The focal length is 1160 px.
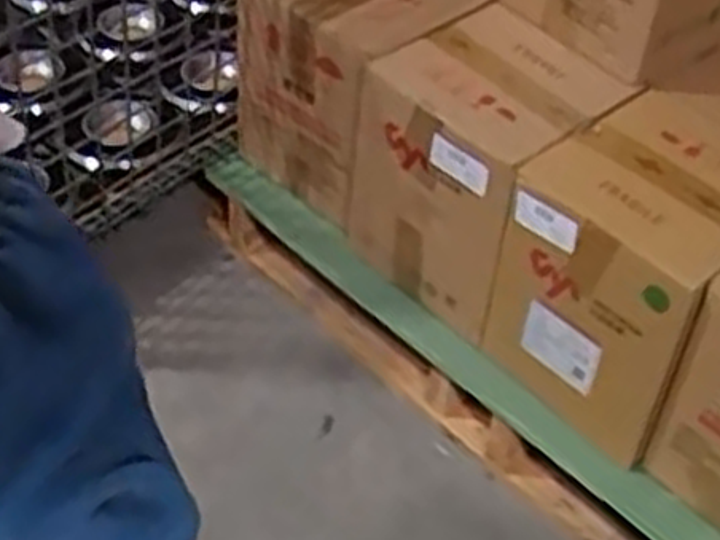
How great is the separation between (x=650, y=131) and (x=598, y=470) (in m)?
0.354

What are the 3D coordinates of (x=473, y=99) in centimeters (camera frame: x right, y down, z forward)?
(11.7, -17.5, 118.2)

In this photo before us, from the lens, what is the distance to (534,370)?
1.237m

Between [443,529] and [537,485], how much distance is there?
115 millimetres

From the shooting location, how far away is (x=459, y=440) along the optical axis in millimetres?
1344

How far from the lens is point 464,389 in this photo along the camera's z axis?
128.3cm

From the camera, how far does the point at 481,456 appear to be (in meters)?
1.329

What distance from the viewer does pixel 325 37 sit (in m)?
1.265

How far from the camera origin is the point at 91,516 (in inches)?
12.67

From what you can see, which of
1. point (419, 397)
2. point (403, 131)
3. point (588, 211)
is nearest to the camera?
point (588, 211)

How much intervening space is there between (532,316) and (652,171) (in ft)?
0.632

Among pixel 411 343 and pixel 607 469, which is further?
pixel 411 343

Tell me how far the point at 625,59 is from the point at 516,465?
0.463 m

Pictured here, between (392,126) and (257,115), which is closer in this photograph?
(392,126)

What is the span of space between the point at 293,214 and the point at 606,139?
41.6cm

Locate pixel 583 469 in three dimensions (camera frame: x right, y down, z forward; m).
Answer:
(0.233, 0.207, 1.212)

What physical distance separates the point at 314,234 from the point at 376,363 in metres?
0.172

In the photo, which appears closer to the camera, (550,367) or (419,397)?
(550,367)

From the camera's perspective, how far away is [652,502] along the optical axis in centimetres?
118.4

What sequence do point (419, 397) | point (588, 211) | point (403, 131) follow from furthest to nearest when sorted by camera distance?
point (419, 397), point (403, 131), point (588, 211)

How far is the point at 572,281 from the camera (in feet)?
3.741

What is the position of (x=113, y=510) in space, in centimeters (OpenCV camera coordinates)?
(-6.7, 6.5, 32.4)

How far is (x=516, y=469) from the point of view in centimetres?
130.7
